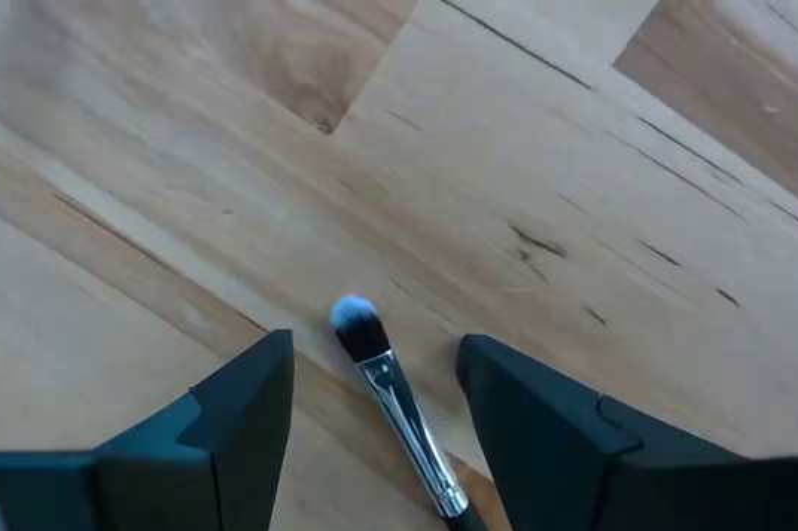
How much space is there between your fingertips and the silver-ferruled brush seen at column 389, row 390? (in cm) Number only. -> 0.8
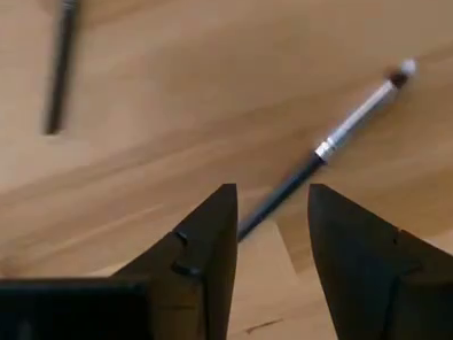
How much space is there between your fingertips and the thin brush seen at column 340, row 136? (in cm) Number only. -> 5.7
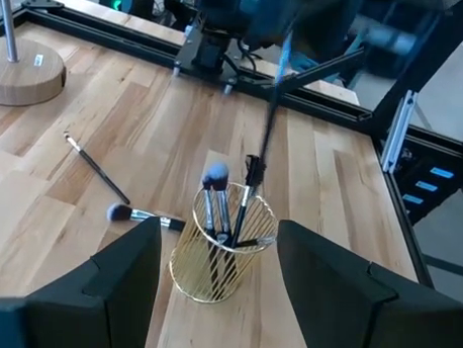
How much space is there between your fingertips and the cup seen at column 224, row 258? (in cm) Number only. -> 18.4
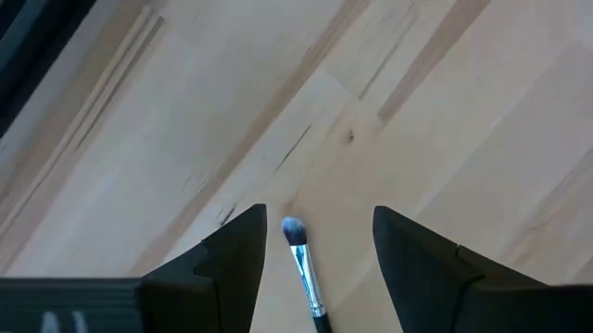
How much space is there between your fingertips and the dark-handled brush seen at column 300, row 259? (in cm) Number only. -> 4.6
